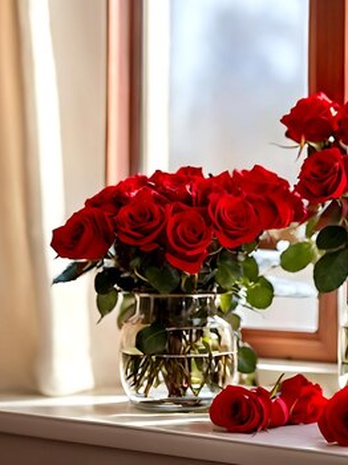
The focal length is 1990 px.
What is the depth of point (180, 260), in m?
2.35
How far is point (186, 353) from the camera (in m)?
2.38
